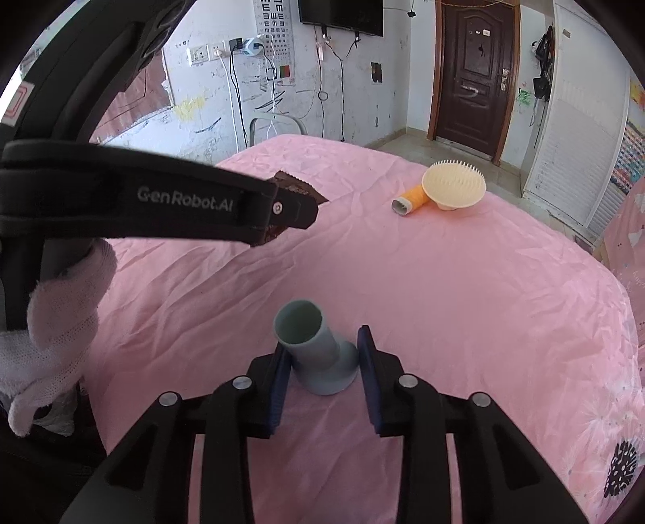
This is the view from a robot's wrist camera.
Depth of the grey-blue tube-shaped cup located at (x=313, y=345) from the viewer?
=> 8.3 cm.
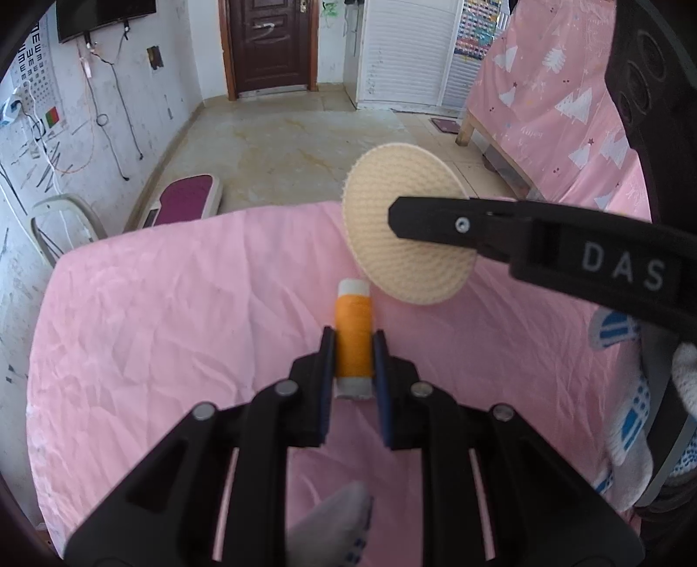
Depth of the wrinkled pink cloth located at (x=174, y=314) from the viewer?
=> 12.3 cm.
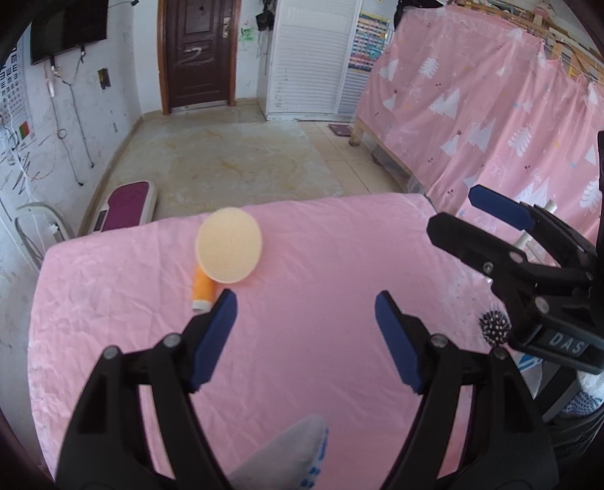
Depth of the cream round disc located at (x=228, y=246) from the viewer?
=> 20.6 cm.
